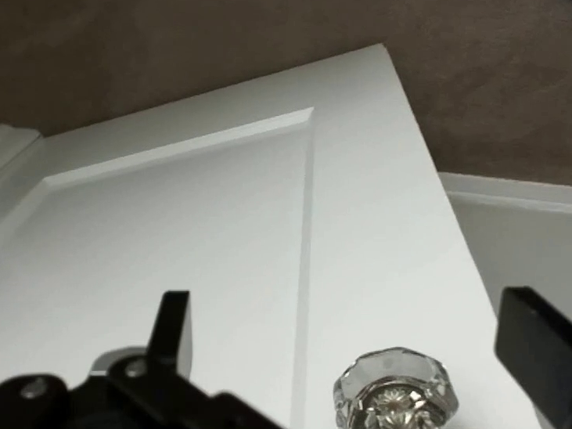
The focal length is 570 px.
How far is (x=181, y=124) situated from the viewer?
94.5 cm

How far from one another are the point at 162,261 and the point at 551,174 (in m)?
0.878

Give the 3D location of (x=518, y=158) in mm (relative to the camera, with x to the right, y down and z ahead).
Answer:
(443, -107, 1150)

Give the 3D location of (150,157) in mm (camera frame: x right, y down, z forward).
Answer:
(-206, -86, 861)

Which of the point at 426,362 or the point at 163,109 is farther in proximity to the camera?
the point at 163,109

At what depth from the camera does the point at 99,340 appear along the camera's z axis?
1.548 feet

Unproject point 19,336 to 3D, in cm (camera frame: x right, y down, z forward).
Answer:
(-24.8, 11.3, 51.3)

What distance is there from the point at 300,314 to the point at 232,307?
0.219 ft

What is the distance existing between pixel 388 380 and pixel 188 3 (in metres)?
0.913

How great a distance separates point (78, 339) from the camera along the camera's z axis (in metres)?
0.481

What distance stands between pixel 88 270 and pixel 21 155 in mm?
542

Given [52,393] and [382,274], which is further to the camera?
[382,274]

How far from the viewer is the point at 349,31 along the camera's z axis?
1.043 metres

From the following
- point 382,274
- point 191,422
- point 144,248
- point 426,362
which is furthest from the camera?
point 144,248

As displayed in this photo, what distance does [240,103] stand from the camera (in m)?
0.953

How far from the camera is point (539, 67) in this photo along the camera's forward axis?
1.065 meters

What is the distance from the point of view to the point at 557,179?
1.167m

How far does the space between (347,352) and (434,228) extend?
0.149 meters

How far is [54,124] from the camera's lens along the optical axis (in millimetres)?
1135

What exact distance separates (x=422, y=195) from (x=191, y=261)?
0.729ft

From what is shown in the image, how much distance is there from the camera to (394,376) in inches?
10.25

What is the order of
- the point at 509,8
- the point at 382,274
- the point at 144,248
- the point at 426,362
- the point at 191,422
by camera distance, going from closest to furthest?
1. the point at 191,422
2. the point at 426,362
3. the point at 382,274
4. the point at 144,248
5. the point at 509,8

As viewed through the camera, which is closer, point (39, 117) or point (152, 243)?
point (152, 243)
